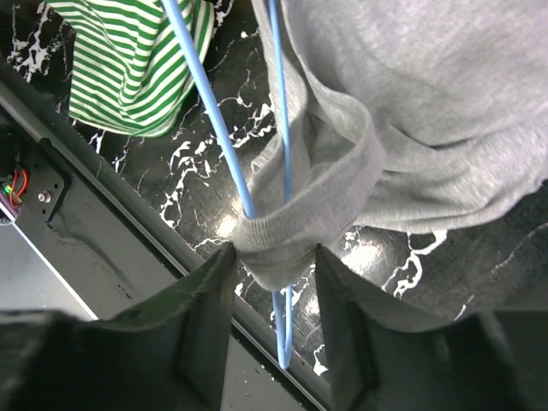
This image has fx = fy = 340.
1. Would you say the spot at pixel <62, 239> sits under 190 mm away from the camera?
Nope
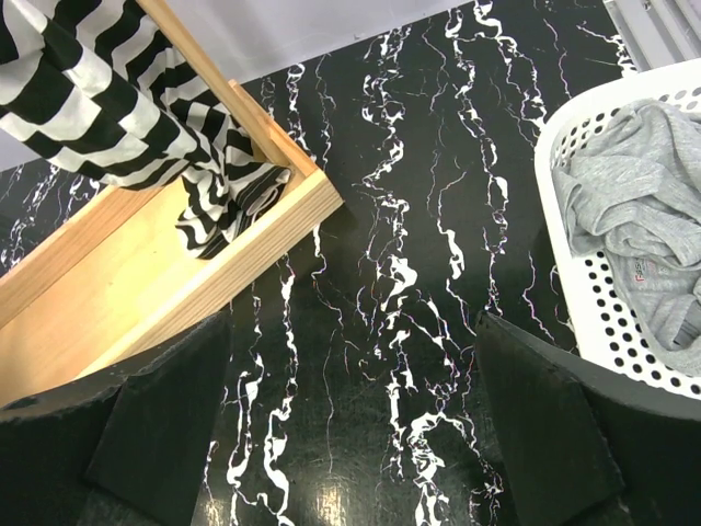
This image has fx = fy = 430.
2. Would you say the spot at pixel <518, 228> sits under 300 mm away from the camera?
Nope
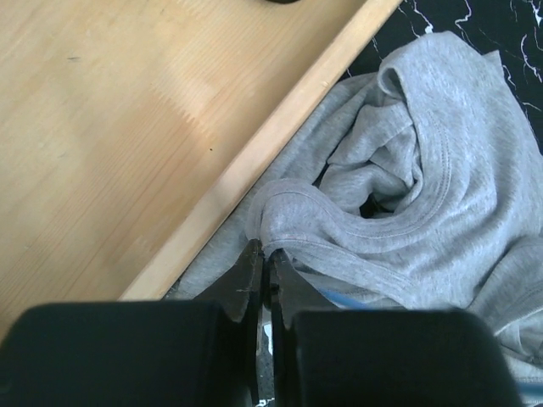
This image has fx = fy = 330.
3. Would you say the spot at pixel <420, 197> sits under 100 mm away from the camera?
Nope
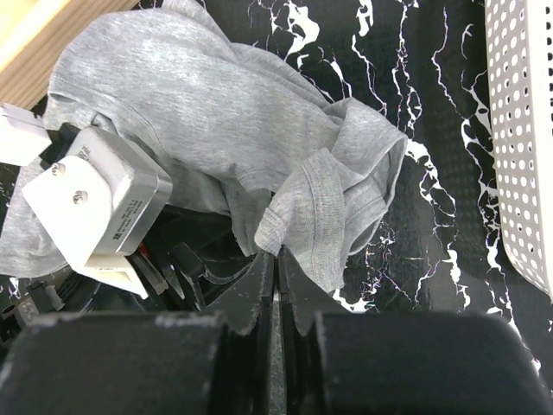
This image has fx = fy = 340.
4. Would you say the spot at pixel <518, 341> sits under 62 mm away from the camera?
Yep
